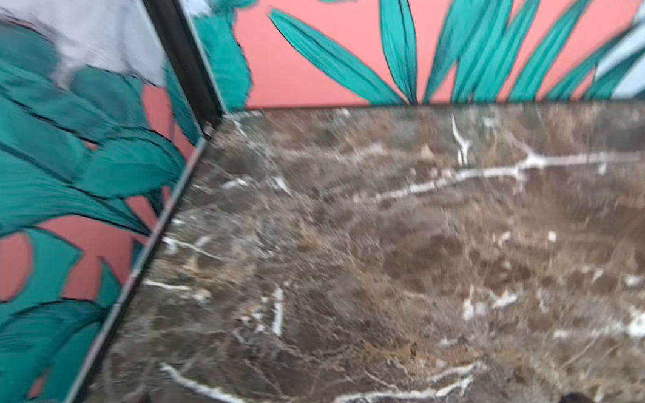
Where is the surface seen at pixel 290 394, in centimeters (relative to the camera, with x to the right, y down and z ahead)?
(-2.1, 12.6, 29.2)

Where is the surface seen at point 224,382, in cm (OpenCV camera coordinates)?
(-7.0, 12.2, 30.6)

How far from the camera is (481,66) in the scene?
46.0 centimetres

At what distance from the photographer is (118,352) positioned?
337 mm

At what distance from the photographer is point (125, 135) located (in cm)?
43.0

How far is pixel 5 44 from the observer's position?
0.306 meters

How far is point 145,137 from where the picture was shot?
0.459m

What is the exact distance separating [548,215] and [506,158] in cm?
7.3

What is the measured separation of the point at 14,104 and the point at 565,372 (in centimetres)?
42.7

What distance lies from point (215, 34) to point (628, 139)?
0.463 meters

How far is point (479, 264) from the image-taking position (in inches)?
12.86

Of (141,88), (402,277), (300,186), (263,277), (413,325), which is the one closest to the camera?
(413,325)

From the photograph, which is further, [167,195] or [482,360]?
[167,195]

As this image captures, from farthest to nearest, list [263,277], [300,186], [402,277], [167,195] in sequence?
[167,195]
[300,186]
[263,277]
[402,277]

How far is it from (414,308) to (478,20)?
0.299 meters

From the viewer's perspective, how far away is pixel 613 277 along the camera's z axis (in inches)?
11.74

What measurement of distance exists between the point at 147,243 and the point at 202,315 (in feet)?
0.522

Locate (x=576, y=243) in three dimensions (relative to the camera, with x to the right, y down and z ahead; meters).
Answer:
(0.208, 0.032, 0.321)

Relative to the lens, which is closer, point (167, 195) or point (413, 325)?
point (413, 325)

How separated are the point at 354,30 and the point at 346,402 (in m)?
0.358

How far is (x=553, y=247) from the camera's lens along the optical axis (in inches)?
12.72

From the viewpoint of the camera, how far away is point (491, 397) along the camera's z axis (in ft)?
0.871

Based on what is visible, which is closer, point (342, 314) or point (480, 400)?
point (480, 400)
